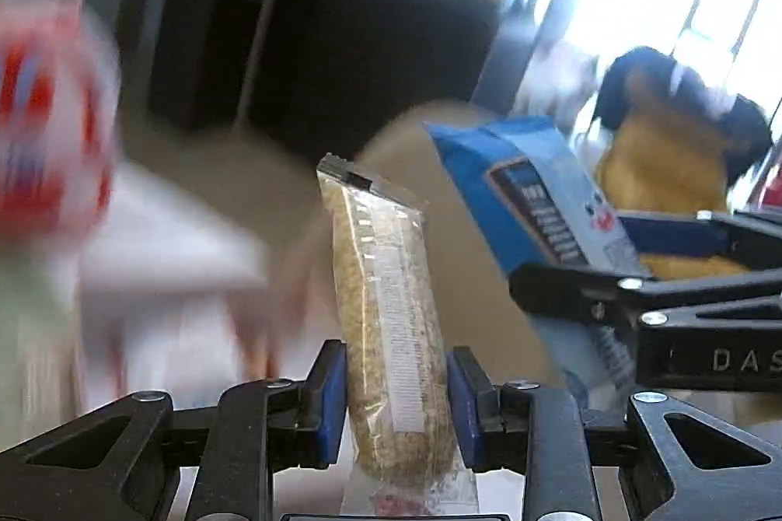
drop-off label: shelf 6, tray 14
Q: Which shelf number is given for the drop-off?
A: The drop-off is on shelf 6.
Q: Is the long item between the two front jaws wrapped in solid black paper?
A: No, its wrapper is clear plastic.
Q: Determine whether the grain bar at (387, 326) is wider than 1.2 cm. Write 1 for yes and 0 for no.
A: 1
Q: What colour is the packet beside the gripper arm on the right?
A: The packet is mostly blue.
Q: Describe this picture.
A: A gripper holds a long tan item in a see-through wrapper, while another black gripper arm is next to a packet on the right and the background is blurry.
